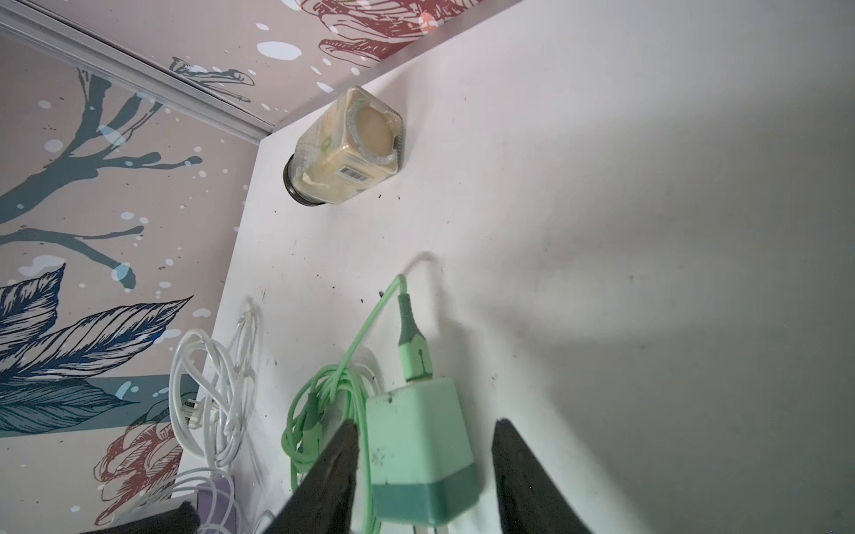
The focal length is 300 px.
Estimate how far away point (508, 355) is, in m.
0.121
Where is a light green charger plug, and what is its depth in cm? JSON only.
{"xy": [423, 462], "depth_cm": 10.8}
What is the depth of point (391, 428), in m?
0.120
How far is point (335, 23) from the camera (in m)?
0.276
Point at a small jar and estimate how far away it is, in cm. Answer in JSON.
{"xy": [348, 152], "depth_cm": 17.9}
